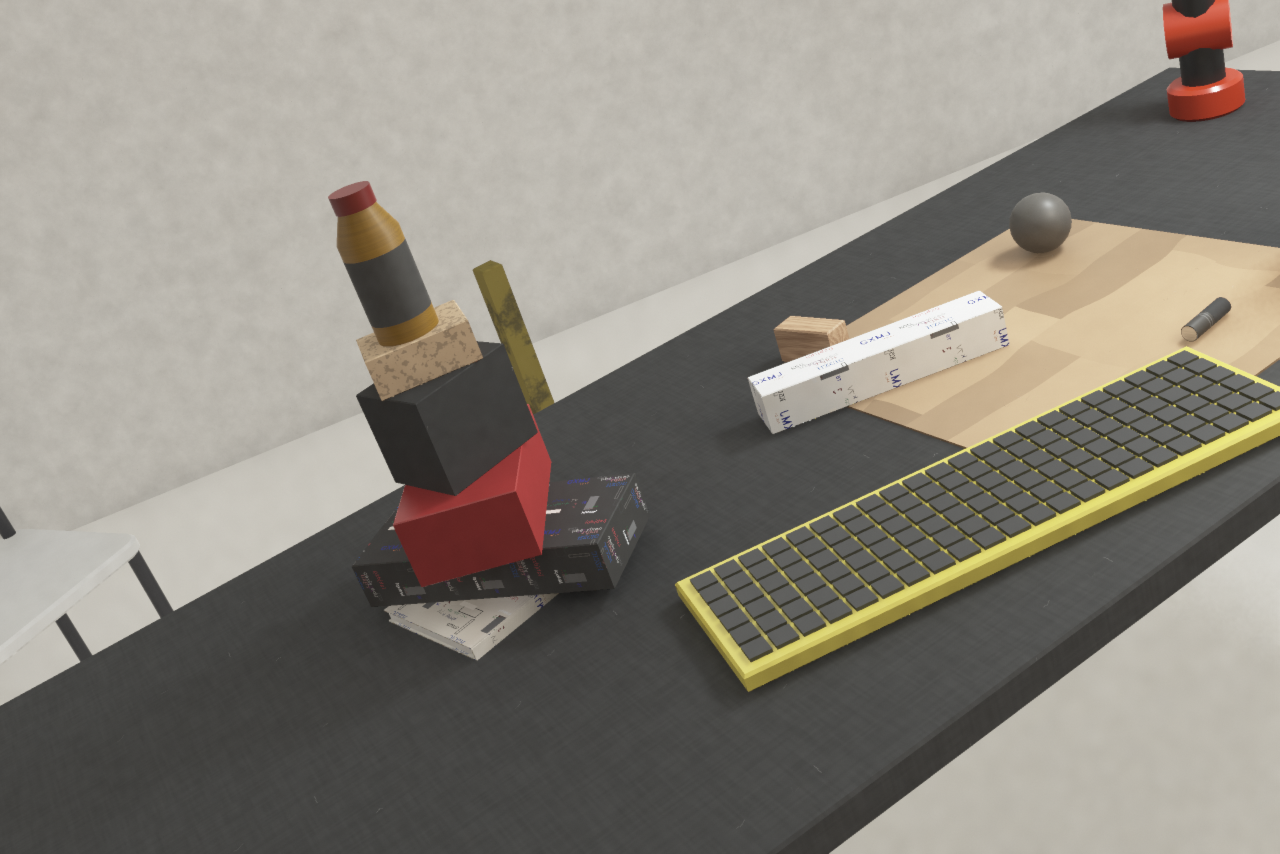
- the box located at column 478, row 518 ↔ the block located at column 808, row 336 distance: 391 millimeters.
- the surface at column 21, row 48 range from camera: 3354 millimeters.
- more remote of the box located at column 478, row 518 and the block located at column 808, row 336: The block.
